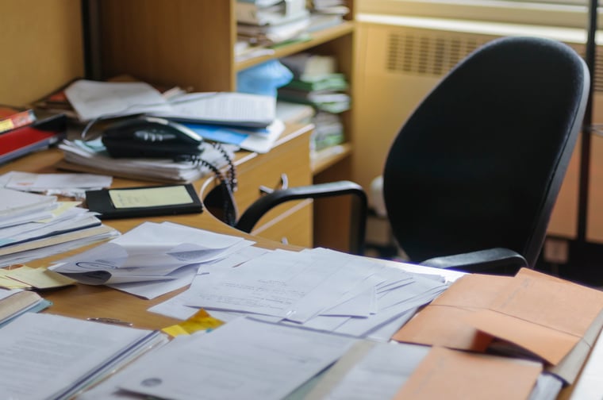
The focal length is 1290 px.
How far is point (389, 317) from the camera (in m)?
1.914
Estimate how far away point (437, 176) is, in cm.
267.7
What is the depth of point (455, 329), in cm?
185.9
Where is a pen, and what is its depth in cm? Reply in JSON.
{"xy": [109, 321], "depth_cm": 193.7}
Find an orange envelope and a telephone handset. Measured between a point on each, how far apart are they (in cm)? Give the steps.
Orange envelope: pixel (454, 315), depth ≈ 190.0 cm
Telephone handset: pixel (151, 139), depth ≈ 260.8 cm
Gap in the image plane ≈ 60.6 cm
Depth gap = 260.8 - 190.0 = 70.8 cm
Total distance = √(gap in the image plane² + depth gap²) = √(60.6² + 70.8²) = 93.2 cm
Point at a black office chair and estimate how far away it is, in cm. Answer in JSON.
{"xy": [479, 159], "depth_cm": 262.2}
